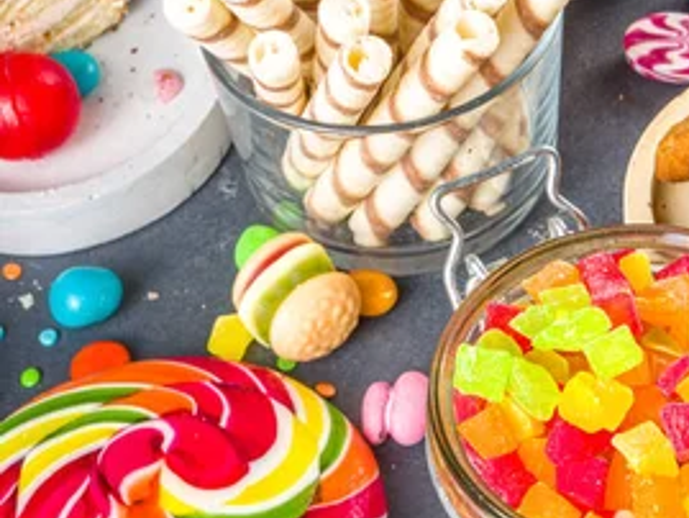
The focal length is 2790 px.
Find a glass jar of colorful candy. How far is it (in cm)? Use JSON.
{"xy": [641, 465], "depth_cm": 62.6}
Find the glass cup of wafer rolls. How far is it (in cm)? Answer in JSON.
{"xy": [377, 8], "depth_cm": 72.4}
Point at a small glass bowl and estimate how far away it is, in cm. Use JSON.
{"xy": [408, 247], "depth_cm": 76.3}
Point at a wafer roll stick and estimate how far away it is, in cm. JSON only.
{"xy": [454, 132], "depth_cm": 73.1}
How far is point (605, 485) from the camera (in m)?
0.635
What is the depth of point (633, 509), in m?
0.630
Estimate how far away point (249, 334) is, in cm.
75.9
